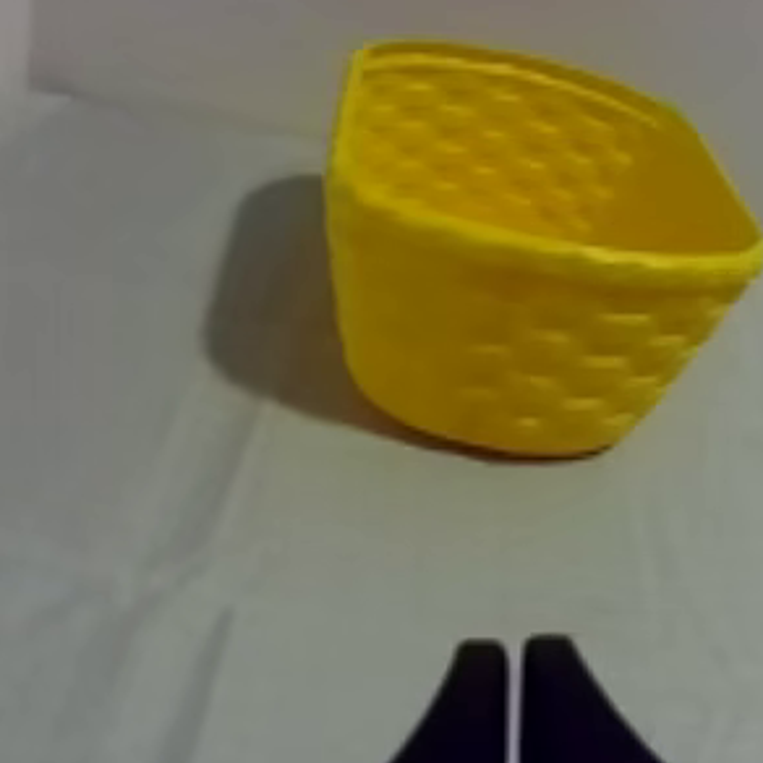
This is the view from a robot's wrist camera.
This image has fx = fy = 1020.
How much is the width of the yellow basket?
[A] 35 mm
[B] 167 mm
[C] 76 mm
B

What's the depth to the yellow basket?
[A] 790 mm
[B] 393 mm
B

